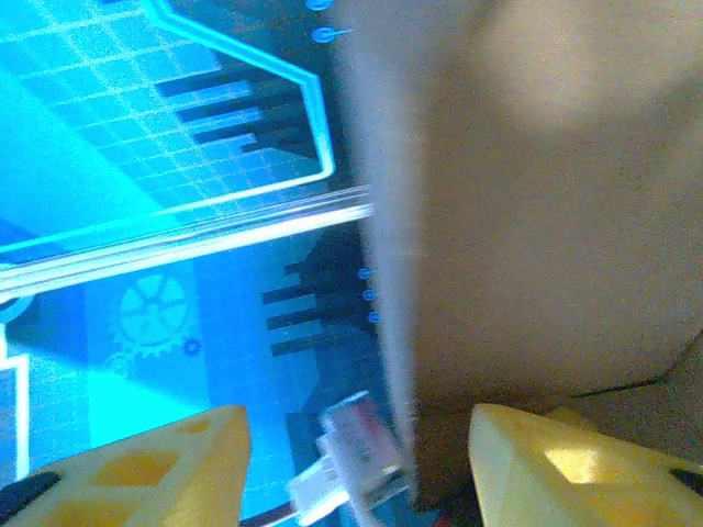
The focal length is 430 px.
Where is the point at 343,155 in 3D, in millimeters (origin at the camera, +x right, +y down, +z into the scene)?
(-14, -159, 607)

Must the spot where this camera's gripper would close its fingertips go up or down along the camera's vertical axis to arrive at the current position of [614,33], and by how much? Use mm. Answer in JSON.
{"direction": "up", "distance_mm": 62}

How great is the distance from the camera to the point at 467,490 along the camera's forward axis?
6.70 inches

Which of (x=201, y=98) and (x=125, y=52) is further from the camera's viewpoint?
(x=201, y=98)

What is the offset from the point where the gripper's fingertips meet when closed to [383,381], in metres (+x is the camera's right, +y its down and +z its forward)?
(0.046, 0.140, 0.567)

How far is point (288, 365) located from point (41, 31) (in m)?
0.500

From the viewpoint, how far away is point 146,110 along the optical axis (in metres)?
0.448

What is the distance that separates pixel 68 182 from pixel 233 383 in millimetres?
361

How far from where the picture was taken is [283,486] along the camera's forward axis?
2.058 ft

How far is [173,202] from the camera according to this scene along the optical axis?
63.5cm

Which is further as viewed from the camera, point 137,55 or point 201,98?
point 201,98

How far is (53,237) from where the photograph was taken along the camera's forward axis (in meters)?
0.660

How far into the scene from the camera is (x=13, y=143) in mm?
450

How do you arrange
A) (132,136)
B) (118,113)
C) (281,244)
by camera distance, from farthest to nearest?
(281,244) → (132,136) → (118,113)

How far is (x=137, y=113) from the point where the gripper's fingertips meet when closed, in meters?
0.466

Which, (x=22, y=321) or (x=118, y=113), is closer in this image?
(x=118, y=113)

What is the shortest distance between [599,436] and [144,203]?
2.165 ft

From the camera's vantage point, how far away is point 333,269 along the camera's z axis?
0.712m

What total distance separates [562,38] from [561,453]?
6.2cm

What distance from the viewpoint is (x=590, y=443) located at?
0.234 feet

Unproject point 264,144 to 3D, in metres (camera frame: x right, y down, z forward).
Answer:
(-0.113, -0.157, 0.545)

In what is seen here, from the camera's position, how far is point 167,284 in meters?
0.719

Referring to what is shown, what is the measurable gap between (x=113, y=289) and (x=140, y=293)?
48 mm

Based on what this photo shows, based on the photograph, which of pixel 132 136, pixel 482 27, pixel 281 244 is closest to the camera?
pixel 482 27

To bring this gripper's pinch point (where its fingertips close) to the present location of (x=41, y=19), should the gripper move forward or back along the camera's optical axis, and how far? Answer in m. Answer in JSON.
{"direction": "forward", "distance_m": 0.239}

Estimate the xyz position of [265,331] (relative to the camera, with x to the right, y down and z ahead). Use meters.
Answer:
(-0.141, 0.101, 0.690)

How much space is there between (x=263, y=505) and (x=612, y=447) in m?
0.660
